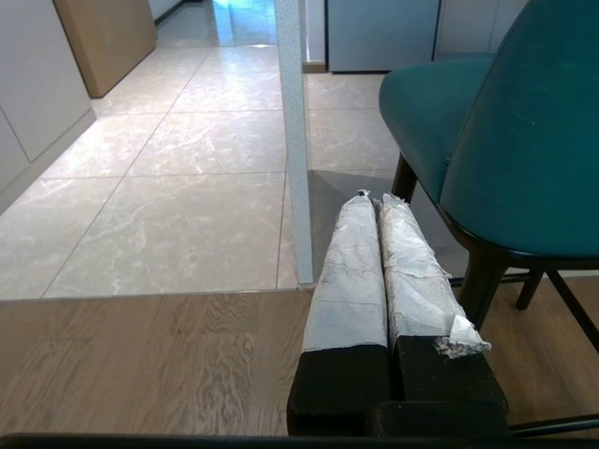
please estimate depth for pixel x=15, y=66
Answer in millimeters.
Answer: 1555 mm.
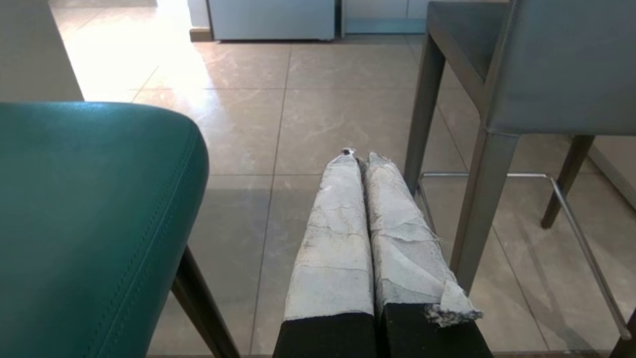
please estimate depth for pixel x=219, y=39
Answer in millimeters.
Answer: 2321 mm.
